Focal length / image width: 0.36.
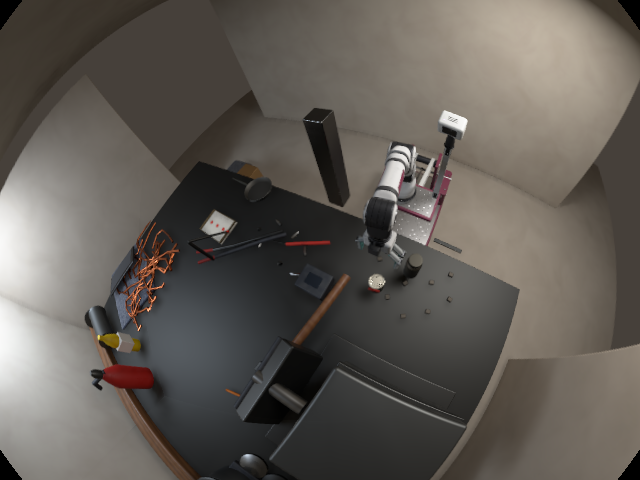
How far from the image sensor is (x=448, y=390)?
0.760 m

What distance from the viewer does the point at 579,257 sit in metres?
1.351

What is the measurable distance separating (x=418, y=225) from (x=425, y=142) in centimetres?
120.0

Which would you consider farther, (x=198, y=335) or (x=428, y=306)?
(x=198, y=335)

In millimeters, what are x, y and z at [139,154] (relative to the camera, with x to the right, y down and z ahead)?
(-1774, -840, 1667)

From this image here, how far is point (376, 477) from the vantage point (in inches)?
17.34

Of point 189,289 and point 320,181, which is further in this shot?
point 320,181

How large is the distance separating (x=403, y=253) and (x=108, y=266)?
2742 millimetres

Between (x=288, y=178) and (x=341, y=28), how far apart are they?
176.9 cm

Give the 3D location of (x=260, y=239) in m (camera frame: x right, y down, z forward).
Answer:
(-0.360, -0.003, 1.362)

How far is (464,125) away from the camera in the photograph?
2.232 feet

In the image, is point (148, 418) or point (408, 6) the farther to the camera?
point (408, 6)

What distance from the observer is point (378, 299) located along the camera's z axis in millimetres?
1059

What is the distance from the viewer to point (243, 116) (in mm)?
3623

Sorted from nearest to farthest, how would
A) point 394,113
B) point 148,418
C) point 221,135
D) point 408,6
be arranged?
point 148,418
point 408,6
point 394,113
point 221,135

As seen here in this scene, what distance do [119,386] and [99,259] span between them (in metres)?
1.499

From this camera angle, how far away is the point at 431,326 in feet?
3.083

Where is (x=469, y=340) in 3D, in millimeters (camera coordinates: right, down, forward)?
(707, 475, 859)

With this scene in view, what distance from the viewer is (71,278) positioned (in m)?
1.319

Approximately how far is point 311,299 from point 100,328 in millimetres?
1784

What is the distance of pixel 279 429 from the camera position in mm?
828

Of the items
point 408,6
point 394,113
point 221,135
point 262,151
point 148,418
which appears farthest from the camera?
point 221,135

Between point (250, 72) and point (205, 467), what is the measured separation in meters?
4.158
